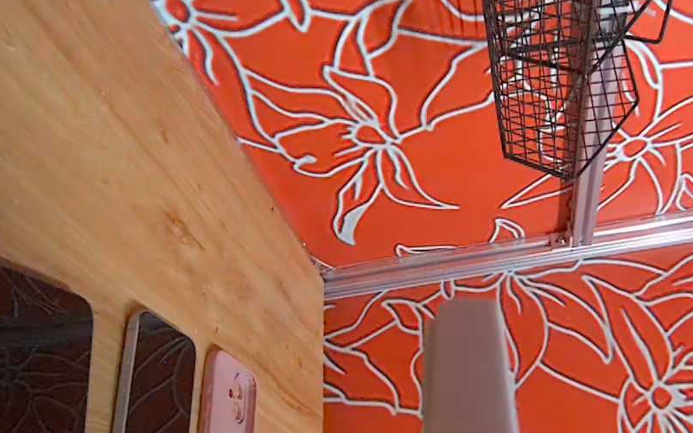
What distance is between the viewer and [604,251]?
834 mm

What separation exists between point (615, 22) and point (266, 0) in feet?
1.042

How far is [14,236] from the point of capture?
33.5cm

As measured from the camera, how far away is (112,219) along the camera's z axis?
0.417 meters

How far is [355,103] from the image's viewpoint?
65.7 centimetres

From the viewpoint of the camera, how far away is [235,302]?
56.7cm

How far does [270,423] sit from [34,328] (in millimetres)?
313

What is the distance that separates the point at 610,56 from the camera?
21.79 inches

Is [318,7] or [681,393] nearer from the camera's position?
[318,7]

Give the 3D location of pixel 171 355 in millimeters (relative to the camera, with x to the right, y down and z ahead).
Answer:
(-117, 93, 429)

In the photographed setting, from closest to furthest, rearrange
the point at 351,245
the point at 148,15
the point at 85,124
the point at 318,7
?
1. the point at 85,124
2. the point at 148,15
3. the point at 318,7
4. the point at 351,245

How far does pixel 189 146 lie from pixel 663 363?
25.48 inches

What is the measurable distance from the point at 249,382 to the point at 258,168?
275mm

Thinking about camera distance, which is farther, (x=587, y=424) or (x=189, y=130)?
(x=587, y=424)

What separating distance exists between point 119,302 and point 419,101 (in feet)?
1.237

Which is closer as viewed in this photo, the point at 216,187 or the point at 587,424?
the point at 216,187

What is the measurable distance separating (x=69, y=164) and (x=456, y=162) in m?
0.462

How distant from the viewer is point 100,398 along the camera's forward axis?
368mm

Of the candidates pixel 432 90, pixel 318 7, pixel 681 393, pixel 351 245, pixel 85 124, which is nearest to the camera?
pixel 85 124

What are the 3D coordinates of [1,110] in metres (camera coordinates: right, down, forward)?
(-0.172, -0.048, 0.345)

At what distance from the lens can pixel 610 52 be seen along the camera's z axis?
0.535m

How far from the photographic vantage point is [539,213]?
817mm

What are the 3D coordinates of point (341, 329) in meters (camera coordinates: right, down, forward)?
(0.000, 0.165, 0.902)
